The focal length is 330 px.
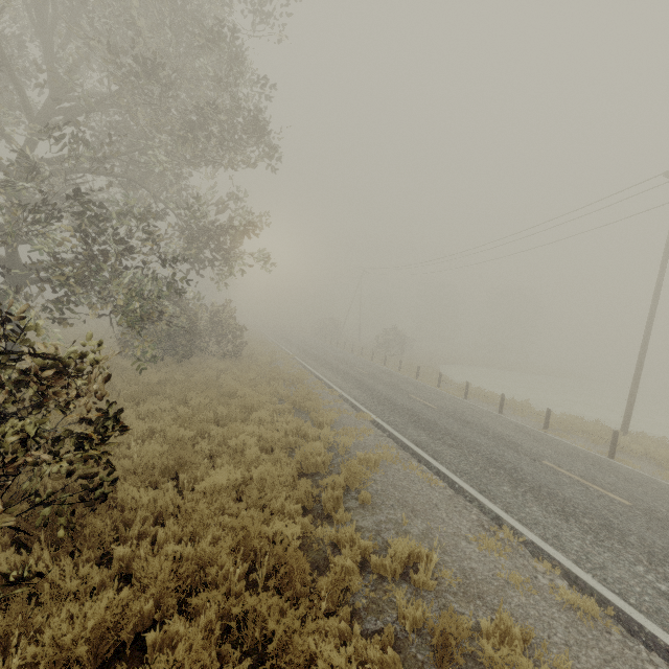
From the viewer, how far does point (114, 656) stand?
3.44 meters

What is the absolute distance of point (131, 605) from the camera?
138 inches

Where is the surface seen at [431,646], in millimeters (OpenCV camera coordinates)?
(1118, 3609, 3869)

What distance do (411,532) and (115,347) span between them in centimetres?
1779

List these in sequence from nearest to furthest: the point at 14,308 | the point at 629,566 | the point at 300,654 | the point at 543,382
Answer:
1. the point at 300,654
2. the point at 629,566
3. the point at 14,308
4. the point at 543,382

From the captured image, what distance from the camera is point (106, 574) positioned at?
4.20 meters

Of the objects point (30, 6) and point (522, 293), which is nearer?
point (30, 6)

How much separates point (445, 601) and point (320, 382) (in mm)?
13314

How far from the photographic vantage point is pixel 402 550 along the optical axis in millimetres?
4895

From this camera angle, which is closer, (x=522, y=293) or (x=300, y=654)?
(x=300, y=654)

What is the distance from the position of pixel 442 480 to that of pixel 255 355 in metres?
15.9

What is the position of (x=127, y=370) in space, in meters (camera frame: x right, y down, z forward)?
(-8.49, 1.47, 13.68)

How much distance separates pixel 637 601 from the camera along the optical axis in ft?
15.8

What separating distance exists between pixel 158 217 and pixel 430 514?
40.9ft

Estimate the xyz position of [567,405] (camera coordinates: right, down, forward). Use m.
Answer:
(17.68, 5.36, 25.42)

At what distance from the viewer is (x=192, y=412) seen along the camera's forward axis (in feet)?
31.3

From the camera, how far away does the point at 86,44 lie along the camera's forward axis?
10.8 meters

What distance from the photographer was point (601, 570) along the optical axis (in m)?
5.39

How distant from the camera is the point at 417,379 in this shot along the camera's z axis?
76.2 ft

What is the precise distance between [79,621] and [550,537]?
7.10 meters

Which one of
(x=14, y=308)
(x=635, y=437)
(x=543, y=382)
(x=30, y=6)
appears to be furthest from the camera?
(x=543, y=382)

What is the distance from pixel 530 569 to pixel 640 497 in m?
5.27

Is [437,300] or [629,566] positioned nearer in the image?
[629,566]
